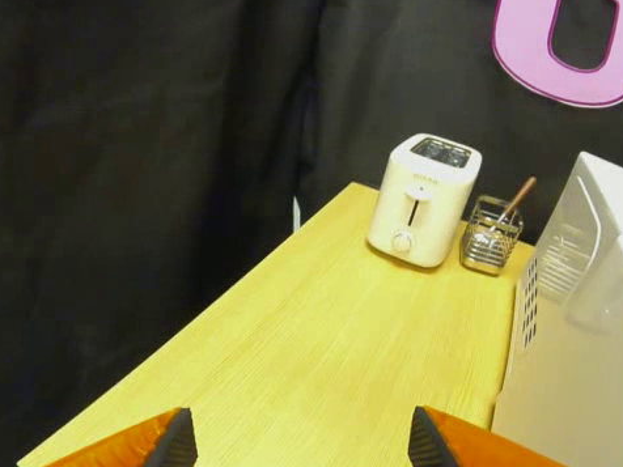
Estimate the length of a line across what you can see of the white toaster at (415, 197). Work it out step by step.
Real size ≈ 12.4 cm
Edge pixels: (380, 185), (462, 214)
Size in the image = √((462 − 380)² + (214 − 185)²) = 87 px
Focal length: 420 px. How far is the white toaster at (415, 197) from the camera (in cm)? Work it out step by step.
Distance = focal length × real size ÷ size in the image = 420 × 12.4 ÷ 87 = 59.9 cm
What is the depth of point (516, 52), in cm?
64.6
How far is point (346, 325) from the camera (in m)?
0.47
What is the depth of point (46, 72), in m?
0.33
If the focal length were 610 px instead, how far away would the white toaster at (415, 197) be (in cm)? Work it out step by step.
Distance = focal length × real size ÷ size in the image = 610 × 12.4 ÷ 87 = 86.9 cm
